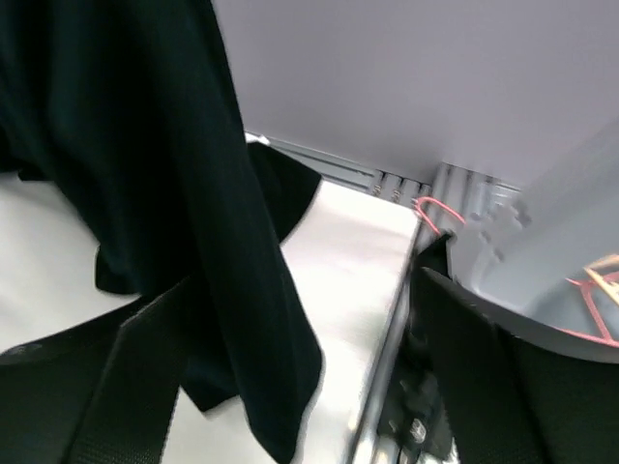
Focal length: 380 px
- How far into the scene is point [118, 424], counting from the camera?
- ~89 millimetres.
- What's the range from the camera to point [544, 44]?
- ~441 millimetres.
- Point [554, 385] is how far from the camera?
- ~69 millimetres.
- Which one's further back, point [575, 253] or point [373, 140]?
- Point [373, 140].
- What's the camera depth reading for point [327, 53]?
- ~541 millimetres.
